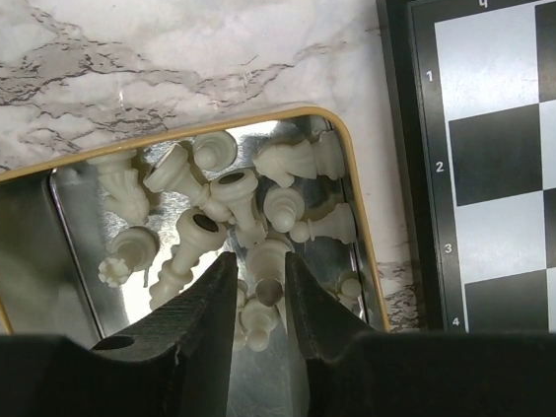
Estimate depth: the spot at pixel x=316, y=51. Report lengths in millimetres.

around 158 millimetres

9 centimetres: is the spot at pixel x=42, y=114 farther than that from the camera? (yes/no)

yes

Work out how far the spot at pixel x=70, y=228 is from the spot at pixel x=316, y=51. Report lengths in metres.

around 0.120 metres

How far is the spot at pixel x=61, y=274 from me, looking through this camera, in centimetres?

around 17.1 centimetres

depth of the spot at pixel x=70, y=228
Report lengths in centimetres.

around 17.3 centimetres

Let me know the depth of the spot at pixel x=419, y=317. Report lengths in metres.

around 0.186 metres

